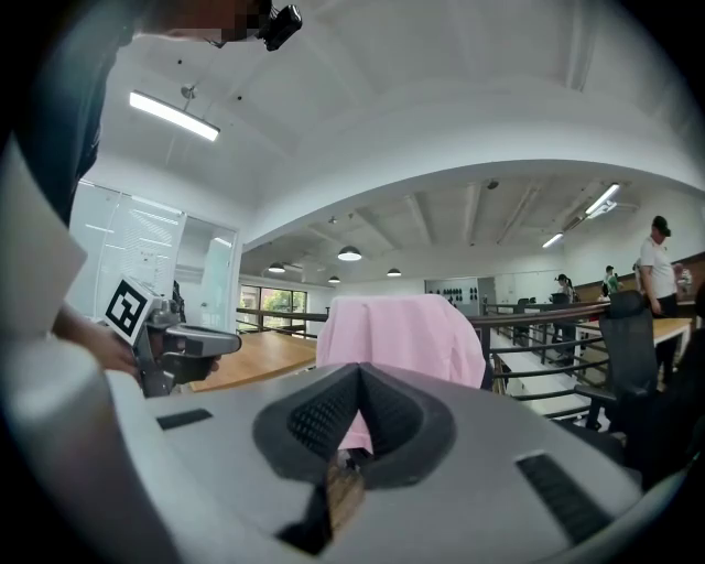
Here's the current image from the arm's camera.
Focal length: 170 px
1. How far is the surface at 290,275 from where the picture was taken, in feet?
20.9 feet
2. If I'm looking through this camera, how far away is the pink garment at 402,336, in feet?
1.0 feet
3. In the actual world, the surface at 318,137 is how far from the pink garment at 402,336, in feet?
11.1 feet
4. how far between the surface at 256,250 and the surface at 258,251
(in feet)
0.3 feet
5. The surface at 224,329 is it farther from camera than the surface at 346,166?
Yes
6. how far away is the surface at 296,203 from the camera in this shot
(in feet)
7.3 feet
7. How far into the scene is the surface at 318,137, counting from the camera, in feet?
7.7 feet
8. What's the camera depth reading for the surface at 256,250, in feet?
19.0 feet
